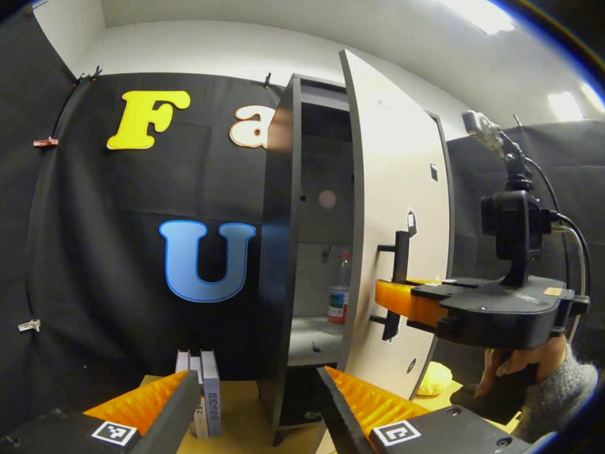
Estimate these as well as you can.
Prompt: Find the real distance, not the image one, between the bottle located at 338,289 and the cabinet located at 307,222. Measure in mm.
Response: About 228 mm

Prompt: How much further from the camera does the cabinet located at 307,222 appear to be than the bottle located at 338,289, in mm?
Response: About 110 mm

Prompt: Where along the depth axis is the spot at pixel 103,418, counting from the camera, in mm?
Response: About 54 mm

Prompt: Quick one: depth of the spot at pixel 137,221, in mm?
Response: About 698 mm

